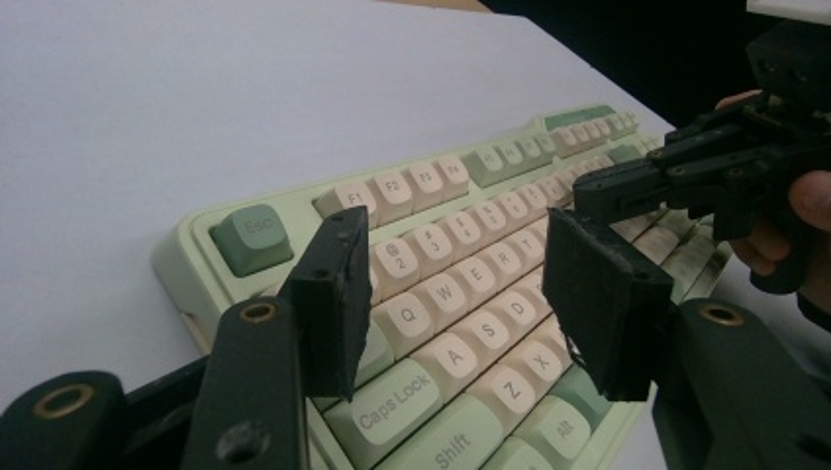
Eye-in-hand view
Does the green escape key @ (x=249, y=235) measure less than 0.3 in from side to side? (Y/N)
N
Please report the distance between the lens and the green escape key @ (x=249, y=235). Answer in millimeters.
125
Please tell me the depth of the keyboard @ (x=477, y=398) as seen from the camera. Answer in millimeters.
128
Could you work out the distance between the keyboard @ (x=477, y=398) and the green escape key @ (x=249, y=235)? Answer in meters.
0.083
